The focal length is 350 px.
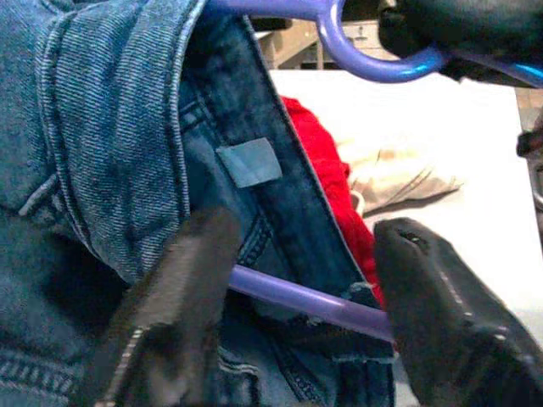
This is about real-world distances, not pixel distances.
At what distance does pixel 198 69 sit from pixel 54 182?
2.46 inches

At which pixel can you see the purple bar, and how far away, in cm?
(288,293), 11.5 cm

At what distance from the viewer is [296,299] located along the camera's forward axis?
0.114 metres

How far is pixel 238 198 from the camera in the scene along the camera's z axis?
5.82 inches

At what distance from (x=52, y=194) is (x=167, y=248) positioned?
0.191 ft

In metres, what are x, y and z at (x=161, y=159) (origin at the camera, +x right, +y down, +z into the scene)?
(-0.033, -0.013, 0.100)

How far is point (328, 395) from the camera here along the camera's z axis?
179mm

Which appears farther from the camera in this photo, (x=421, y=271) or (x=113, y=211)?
(x=113, y=211)

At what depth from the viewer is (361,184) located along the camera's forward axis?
313mm

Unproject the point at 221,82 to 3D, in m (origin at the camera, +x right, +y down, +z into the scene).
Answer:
(-0.020, -0.046, 0.131)

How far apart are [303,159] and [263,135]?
20 mm

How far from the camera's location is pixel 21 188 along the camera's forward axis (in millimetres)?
111

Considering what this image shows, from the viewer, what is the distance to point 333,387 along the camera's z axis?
0.594 feet

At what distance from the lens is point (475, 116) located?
506mm

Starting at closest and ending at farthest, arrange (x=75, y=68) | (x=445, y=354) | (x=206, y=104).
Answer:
1. (x=445, y=354)
2. (x=75, y=68)
3. (x=206, y=104)

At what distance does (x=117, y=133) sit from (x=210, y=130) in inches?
1.64

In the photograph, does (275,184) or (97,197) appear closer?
(97,197)

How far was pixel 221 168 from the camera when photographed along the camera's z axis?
0.452 feet
